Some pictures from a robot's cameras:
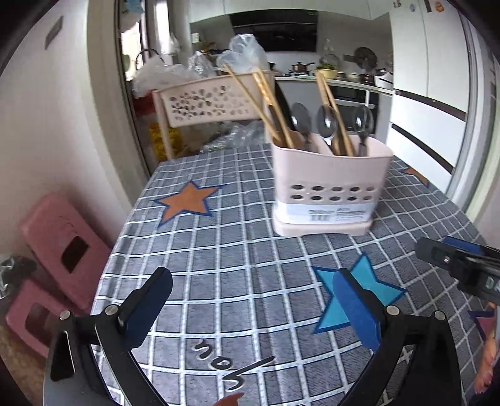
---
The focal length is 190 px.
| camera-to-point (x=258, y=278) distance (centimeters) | 22.6 |
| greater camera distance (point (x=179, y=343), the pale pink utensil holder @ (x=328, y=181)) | pale pink utensil holder @ (x=328, y=181) |
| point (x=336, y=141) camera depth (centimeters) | 24.1 |
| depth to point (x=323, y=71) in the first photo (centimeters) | 141.8 |
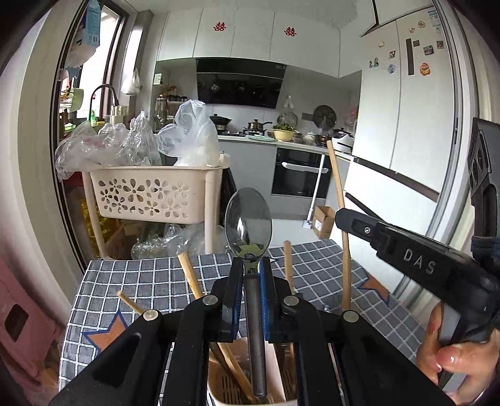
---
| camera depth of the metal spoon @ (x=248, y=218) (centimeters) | 13.5 |
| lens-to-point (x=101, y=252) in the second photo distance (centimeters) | 46.4 |
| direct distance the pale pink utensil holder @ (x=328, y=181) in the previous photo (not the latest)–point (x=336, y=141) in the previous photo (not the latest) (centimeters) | 7.7 |
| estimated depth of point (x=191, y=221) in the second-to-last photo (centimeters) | 32.1 |
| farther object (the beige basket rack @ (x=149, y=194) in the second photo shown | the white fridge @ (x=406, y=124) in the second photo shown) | white fridge |
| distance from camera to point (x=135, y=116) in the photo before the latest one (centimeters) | 53.7 |
